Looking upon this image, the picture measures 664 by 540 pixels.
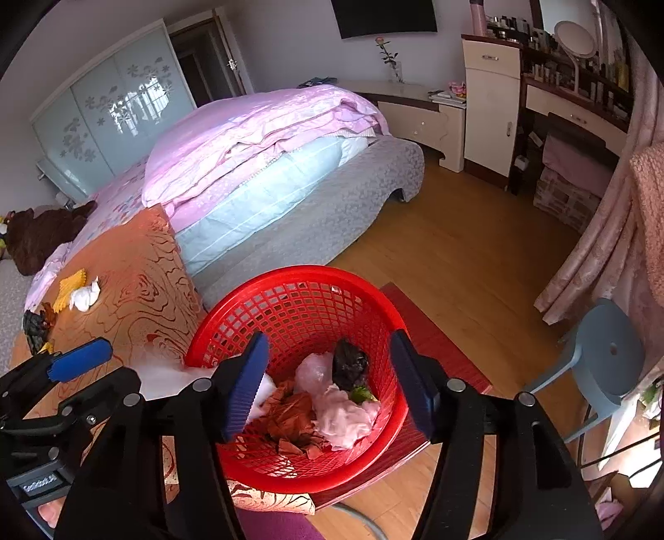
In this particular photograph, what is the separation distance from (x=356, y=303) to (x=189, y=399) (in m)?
0.189

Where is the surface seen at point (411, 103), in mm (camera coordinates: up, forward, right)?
(954, 1155, 461)

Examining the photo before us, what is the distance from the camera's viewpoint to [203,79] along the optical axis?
8.240 feet

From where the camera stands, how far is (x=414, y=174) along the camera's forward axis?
39.58 inches

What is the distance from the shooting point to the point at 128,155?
7.742ft

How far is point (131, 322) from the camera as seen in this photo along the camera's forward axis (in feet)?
0.624

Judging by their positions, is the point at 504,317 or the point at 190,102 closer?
the point at 504,317

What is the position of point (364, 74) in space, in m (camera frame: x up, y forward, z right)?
(1.669, 1.651, 0.290)

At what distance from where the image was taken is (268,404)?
262 millimetres

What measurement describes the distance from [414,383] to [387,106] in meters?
1.627

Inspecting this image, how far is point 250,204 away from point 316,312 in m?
0.574

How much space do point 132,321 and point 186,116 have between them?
2.118 m

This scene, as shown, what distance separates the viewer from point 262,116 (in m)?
0.672

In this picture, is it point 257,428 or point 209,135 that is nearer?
point 257,428

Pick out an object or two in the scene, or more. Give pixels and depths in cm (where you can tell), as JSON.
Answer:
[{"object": "black crumpled bag", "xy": [350, 363], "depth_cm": 27.4}, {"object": "round red plastic mesh basket", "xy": [299, 290]}]

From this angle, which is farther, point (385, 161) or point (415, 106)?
point (415, 106)

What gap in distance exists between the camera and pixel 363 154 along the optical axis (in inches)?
35.57

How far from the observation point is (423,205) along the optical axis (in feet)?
3.561
